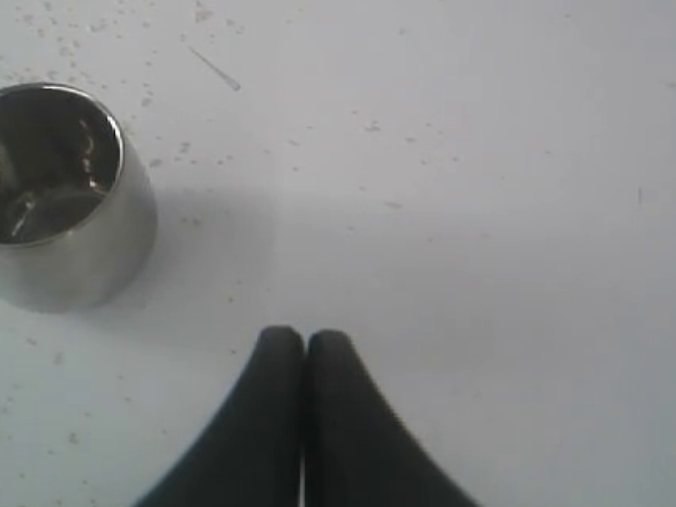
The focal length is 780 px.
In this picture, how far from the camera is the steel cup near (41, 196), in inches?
14.2

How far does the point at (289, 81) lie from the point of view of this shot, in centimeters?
41.3

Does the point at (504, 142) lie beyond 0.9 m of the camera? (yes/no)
no

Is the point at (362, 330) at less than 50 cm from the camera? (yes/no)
yes

